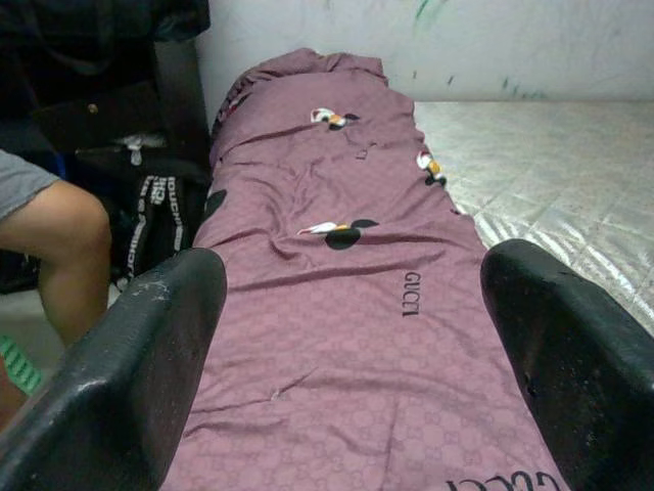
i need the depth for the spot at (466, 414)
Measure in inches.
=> 16.3 in
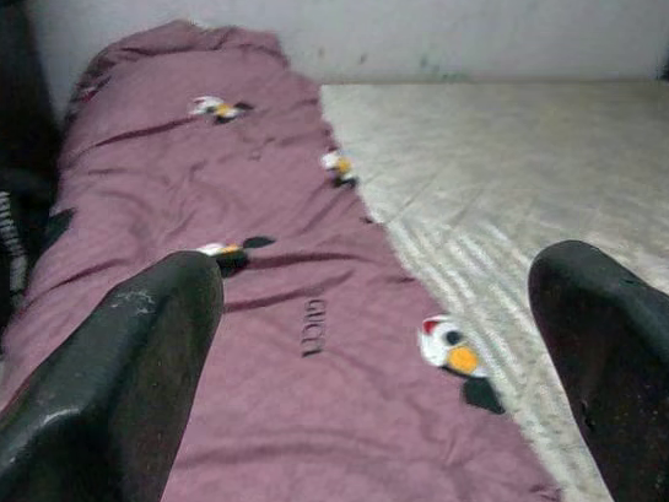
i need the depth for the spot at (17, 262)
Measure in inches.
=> 36.7 in
